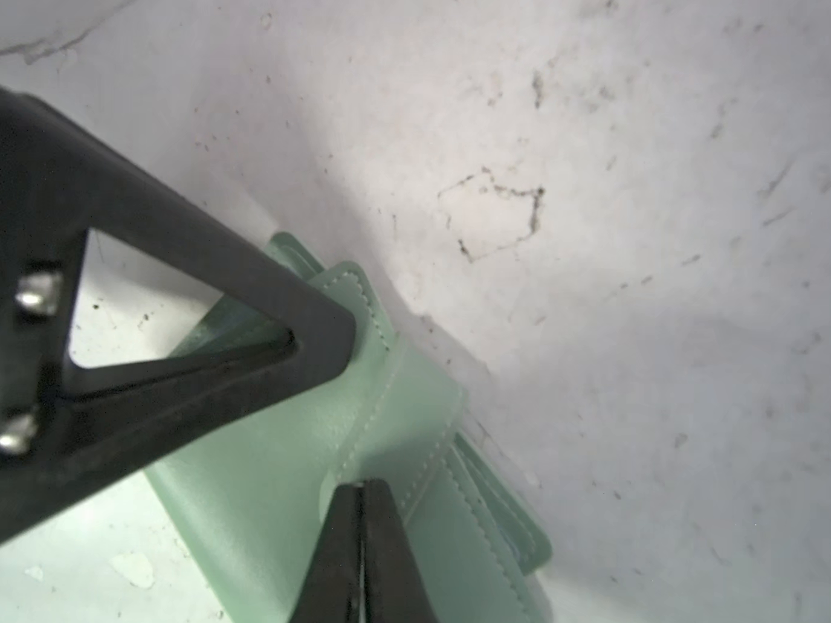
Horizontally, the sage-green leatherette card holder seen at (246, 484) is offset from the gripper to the left.
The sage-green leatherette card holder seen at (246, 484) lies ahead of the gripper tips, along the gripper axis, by 0.4 in.
